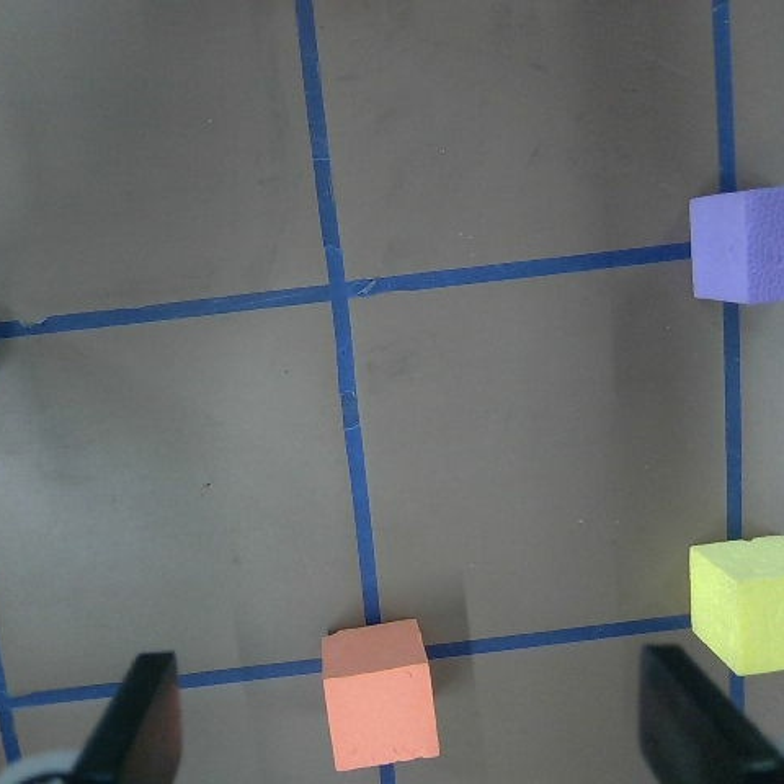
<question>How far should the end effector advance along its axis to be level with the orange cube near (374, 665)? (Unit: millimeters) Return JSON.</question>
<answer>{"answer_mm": 267}</answer>
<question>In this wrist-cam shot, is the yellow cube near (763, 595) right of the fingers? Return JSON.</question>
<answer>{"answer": true}</answer>
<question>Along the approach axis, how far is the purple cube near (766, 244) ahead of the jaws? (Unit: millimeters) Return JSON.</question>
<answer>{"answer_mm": 249}</answer>
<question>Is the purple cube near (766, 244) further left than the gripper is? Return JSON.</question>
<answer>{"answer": false}</answer>
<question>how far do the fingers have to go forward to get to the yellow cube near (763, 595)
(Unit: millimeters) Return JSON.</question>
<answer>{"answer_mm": 266}</answer>
